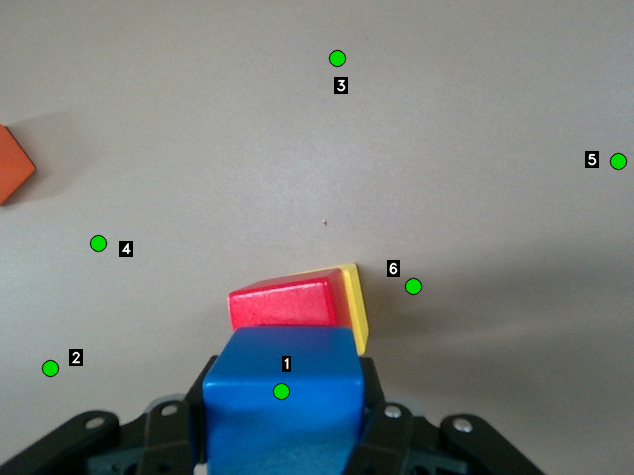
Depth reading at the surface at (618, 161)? 0.232 meters
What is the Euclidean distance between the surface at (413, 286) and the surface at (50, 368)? 0.303 meters
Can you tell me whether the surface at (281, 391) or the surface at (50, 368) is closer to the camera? the surface at (281, 391)
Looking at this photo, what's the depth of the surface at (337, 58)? 0.262 meters
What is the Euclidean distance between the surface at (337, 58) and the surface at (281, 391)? 0.227 meters
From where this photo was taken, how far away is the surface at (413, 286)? 0.258 meters
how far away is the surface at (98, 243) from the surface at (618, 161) 0.370 meters
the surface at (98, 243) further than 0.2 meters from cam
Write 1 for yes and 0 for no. 1
